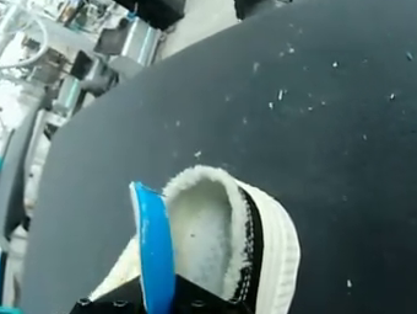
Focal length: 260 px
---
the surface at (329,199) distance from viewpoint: 127 mm.
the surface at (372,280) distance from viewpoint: 97 mm.
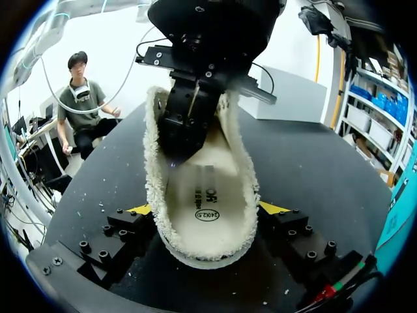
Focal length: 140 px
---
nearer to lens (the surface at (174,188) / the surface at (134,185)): The surface at (174,188).
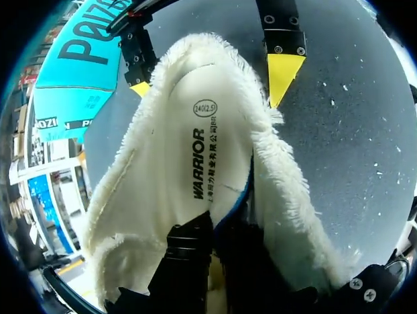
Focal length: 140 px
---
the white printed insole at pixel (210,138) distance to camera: 83 mm.
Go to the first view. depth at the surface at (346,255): 110 mm.
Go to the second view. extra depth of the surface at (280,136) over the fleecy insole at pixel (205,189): 144 mm.
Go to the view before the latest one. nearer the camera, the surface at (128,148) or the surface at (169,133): The surface at (169,133).
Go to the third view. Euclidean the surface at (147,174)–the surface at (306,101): 113 mm.
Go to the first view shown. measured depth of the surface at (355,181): 122 mm.
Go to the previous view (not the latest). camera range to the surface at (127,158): 189 mm.
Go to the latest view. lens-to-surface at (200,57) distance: 72 mm.
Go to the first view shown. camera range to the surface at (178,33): 1874 mm.
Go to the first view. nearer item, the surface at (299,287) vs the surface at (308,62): The surface at (299,287).
